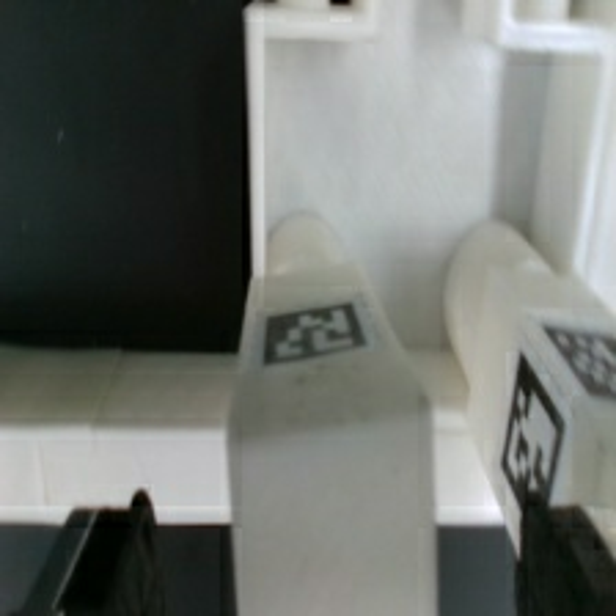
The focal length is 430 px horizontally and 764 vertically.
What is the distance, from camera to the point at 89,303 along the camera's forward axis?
154 mm

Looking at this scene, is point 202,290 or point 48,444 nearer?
point 48,444

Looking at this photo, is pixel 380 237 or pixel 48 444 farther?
pixel 380 237

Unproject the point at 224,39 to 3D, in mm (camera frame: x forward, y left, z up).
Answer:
(138, 28, 47)

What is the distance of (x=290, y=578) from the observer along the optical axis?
0.243 feet

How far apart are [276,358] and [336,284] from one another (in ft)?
0.106

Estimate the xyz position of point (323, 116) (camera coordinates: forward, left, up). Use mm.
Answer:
(144, -4, 35)

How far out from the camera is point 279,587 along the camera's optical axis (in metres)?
0.074

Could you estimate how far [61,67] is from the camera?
0.137 metres

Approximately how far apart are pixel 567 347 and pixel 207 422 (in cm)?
10.2

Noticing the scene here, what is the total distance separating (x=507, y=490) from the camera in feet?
0.381

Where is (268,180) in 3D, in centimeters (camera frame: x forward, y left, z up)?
(14.7, 1.5, 2.3)

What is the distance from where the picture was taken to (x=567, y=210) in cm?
13.7

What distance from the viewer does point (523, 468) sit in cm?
10.9

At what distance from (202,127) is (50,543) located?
0.373ft

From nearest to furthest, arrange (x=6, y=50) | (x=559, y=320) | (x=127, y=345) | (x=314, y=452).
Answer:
(x=314, y=452) < (x=559, y=320) < (x=6, y=50) < (x=127, y=345)

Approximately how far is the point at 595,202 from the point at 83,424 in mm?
159

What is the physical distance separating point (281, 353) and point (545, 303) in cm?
7.6

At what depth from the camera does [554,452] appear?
98 millimetres

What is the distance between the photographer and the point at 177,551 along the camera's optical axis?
0.180 m

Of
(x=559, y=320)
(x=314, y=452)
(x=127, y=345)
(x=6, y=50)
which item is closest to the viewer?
(x=314, y=452)

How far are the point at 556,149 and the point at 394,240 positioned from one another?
0.054m

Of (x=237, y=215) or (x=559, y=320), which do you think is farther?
(x=237, y=215)
